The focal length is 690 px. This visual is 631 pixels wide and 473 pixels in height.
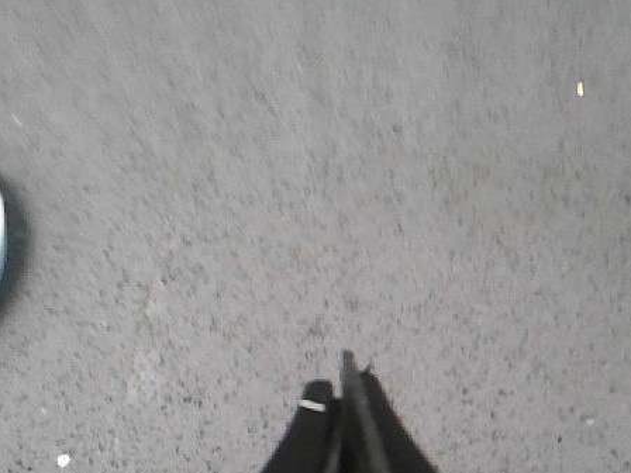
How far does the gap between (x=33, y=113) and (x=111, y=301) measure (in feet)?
0.537

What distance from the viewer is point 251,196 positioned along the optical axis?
14.78 inches

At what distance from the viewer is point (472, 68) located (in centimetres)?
41.7

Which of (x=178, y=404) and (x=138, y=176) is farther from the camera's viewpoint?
(x=138, y=176)

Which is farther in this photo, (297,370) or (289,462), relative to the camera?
(297,370)

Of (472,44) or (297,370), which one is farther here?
(472,44)

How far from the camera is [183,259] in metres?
0.354

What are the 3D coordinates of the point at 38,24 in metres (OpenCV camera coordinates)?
(-0.194, -0.149, 0.496)

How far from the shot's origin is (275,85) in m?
0.429

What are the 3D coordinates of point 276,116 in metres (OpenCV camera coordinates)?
(-0.023, -0.071, 0.411)

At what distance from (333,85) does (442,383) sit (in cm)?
20.5

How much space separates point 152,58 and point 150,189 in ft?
0.381

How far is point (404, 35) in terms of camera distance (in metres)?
0.443

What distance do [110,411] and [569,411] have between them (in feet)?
0.641

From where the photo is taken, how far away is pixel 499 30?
17.13 inches

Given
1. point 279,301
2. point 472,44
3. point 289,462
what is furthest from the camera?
point 472,44

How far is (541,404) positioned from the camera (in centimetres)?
28.5

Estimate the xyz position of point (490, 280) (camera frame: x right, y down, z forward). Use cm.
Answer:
(8.3, 2.1, 32.5)

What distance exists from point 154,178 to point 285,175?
7.4 centimetres

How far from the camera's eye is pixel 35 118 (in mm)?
435

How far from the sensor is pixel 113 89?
0.445 m

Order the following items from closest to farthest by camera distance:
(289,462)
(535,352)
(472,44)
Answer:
1. (289,462)
2. (535,352)
3. (472,44)

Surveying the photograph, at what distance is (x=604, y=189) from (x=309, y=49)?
20.2 cm
